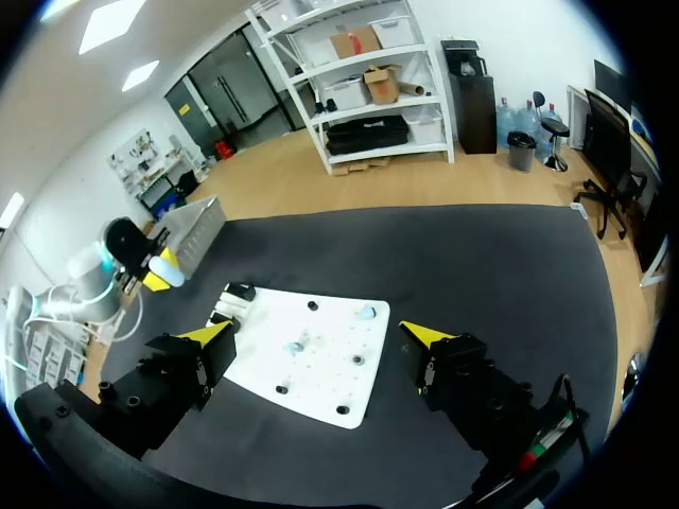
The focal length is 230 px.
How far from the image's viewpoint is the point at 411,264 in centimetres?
29.7

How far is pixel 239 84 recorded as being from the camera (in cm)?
313.6

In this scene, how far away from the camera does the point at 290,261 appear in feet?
1.277

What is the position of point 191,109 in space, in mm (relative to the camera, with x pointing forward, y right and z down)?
(3729, -3049, -3154)

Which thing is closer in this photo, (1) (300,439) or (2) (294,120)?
(1) (300,439)

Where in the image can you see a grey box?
(193,221)

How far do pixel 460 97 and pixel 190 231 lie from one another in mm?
1971

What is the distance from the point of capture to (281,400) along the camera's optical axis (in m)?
0.227

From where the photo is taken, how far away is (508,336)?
0.178 metres

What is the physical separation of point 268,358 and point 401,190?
1573mm

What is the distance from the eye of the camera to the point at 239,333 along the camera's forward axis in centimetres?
31.7

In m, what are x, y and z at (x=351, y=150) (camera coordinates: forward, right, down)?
(1.887, 0.238, -0.883)

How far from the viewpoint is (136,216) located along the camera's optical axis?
3.172 metres

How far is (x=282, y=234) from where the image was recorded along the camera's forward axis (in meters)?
0.448

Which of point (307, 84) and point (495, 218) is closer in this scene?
point (495, 218)

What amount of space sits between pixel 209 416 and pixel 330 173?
2116 mm

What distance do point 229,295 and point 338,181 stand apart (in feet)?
5.755

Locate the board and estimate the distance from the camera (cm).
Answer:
[308, 361], 25.4 cm

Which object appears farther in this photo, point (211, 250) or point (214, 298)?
point (211, 250)
